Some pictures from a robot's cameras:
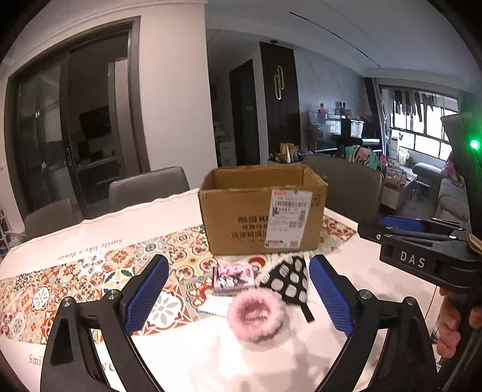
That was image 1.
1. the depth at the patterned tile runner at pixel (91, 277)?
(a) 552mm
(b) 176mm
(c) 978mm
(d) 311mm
d
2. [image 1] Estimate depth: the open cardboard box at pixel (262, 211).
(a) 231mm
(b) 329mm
b
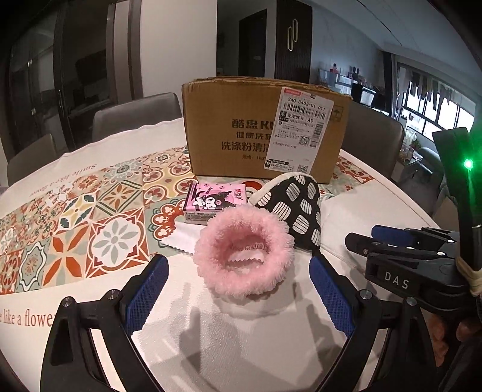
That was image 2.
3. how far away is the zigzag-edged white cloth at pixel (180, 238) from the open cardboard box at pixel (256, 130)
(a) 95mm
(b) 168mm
b
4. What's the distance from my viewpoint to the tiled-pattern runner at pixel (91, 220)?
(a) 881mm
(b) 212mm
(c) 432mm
b
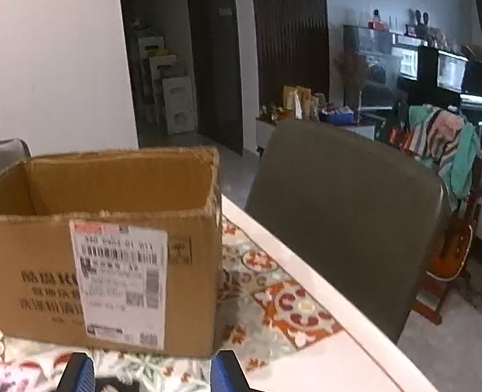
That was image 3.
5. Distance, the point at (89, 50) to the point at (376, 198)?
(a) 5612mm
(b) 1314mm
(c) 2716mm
b
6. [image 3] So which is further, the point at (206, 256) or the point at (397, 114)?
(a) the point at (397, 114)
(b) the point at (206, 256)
a
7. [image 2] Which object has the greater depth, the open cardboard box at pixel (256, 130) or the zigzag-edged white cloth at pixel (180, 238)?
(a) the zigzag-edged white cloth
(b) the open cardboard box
b
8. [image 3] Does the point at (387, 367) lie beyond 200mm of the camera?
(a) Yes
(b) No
a
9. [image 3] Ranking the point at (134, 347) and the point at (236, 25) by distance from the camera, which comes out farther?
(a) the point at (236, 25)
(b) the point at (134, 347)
a
